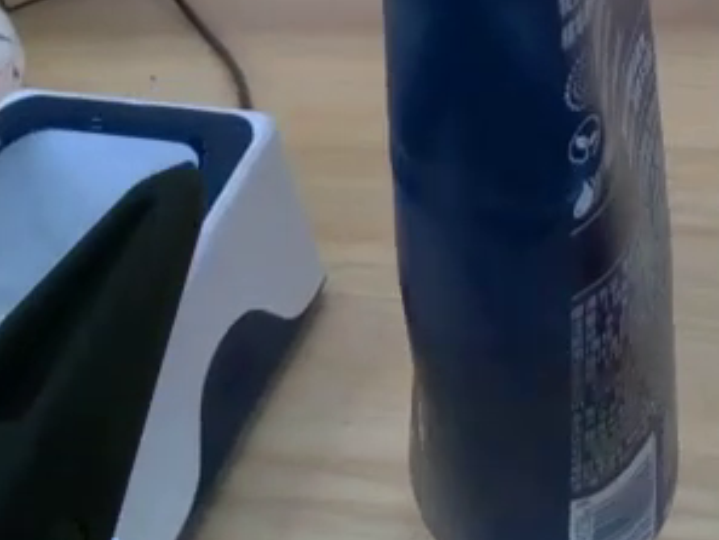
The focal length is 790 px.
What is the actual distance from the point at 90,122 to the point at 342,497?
133 mm

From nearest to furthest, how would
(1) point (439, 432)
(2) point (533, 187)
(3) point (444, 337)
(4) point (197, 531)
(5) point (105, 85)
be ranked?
(2) point (533, 187), (3) point (444, 337), (1) point (439, 432), (4) point (197, 531), (5) point (105, 85)

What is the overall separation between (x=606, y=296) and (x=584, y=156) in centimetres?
2.5

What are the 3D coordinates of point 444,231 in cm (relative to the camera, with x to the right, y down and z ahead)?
(1.0, -0.5, 9.5)

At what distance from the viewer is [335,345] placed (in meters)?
0.262

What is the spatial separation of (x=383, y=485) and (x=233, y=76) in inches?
9.54

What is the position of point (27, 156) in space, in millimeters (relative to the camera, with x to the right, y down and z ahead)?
(-96, -34, 247)

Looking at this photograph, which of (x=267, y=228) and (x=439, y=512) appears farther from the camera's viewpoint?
(x=267, y=228)

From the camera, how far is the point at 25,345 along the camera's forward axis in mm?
93

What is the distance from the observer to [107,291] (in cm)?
10.1

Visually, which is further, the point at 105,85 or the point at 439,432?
the point at 105,85

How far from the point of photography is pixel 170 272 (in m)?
0.115

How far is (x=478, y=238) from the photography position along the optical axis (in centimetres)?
9.3

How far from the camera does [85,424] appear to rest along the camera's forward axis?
3.56 inches

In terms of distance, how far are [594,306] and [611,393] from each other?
0.069 ft

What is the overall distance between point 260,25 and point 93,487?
0.378 meters

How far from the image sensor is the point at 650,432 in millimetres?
135

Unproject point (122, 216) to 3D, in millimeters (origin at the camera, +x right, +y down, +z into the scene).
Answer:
(-31, -7, 112)

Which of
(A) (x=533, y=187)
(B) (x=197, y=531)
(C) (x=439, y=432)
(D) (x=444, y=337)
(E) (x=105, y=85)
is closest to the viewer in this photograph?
(A) (x=533, y=187)

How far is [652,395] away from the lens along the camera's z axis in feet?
0.423

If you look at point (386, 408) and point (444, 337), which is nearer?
point (444, 337)

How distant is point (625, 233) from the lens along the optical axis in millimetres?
97

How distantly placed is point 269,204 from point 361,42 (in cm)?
19.6
